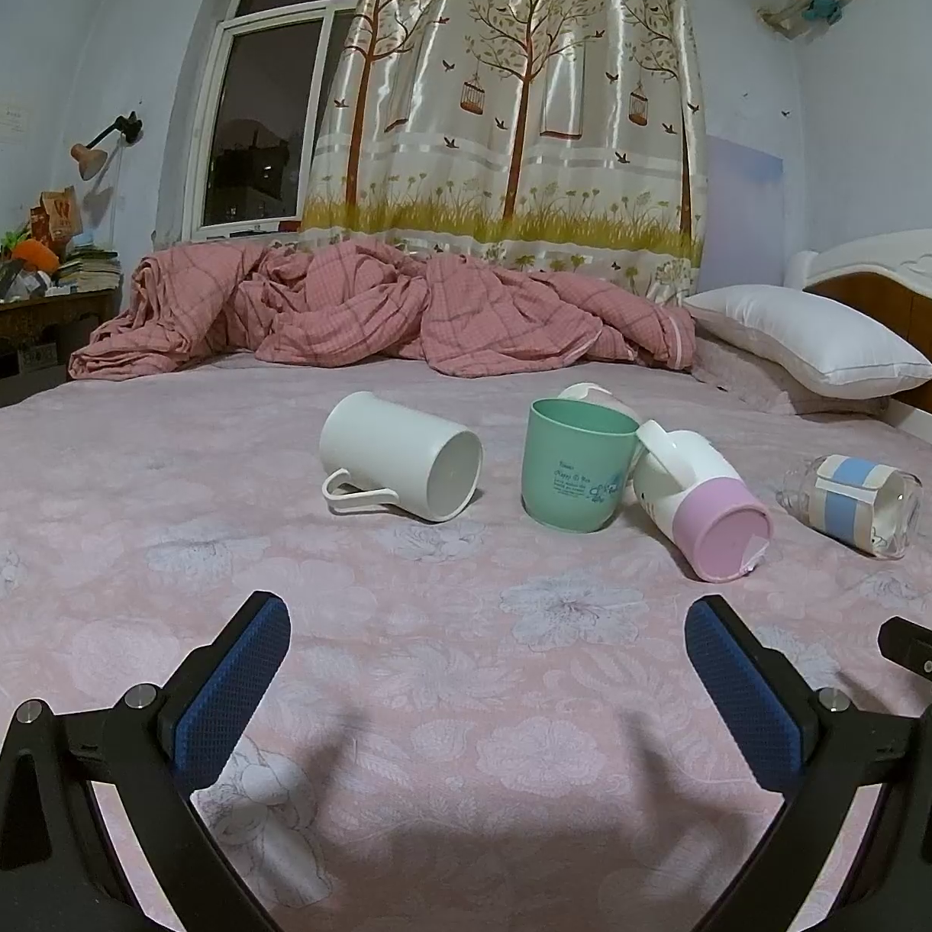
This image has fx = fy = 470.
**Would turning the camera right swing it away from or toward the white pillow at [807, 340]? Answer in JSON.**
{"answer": "toward"}

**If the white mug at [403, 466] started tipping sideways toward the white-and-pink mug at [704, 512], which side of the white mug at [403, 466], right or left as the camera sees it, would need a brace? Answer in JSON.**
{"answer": "right"}

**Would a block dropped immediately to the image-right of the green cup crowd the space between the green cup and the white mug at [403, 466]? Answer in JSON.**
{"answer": "no"}

